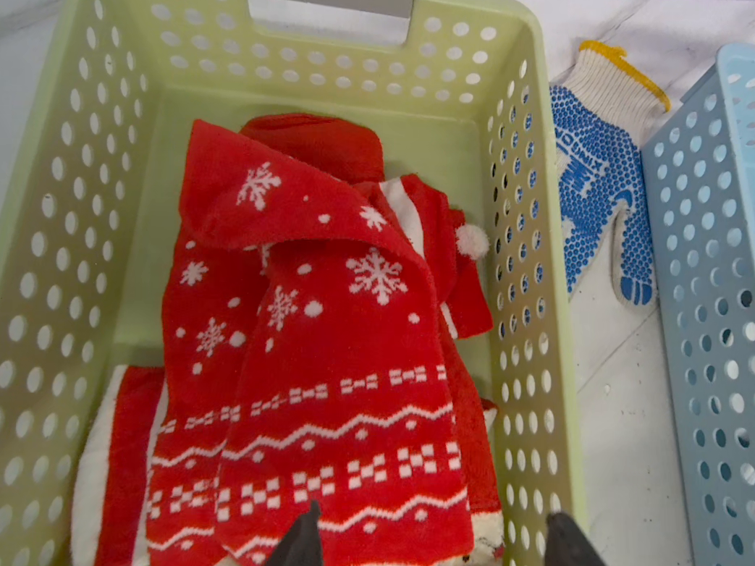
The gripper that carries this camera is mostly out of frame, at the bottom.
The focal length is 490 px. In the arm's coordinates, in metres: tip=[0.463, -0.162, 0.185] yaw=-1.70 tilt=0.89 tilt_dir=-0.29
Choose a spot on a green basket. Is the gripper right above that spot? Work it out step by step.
Green basket: pixel (515, 153)
Where the gripper would land: (397, 519)
Error right in the image ≈ 0.059 m
Error up in the image ≈ 0.158 m
Image right, in the arm's axes = (cos(yaw), sin(yaw)) = (cos(-1.70), sin(-1.70)) = (-0.129, -0.992)
Image up, in the arm's axes = (-sin(yaw), cos(yaw)) = (0.992, -0.129)
Move = error right × image right + error up × image up = 0.059 × (-0.129, -0.992) + 0.158 × (0.992, -0.129) = (0.149, -0.079) m
New position = tip + move = (0.463, -0.162) + (0.149, -0.079) = (0.612, -0.241) m
Length of the move = √(0.149² + (-0.079)²) = 0.169 m
Lined up (within 0.02 m)? 0.169 ≥ 0.02, so no
